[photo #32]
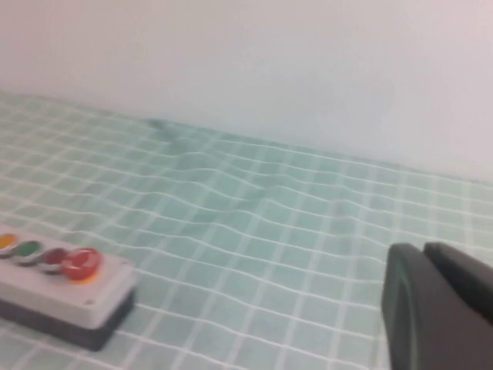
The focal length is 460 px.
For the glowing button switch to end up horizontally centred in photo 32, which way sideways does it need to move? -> right
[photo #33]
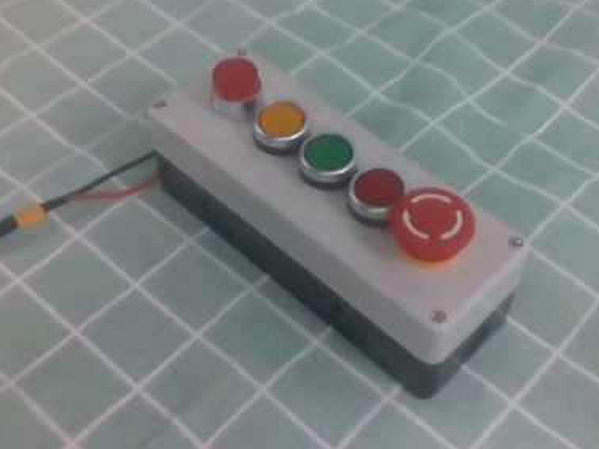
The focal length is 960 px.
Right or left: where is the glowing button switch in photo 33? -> right
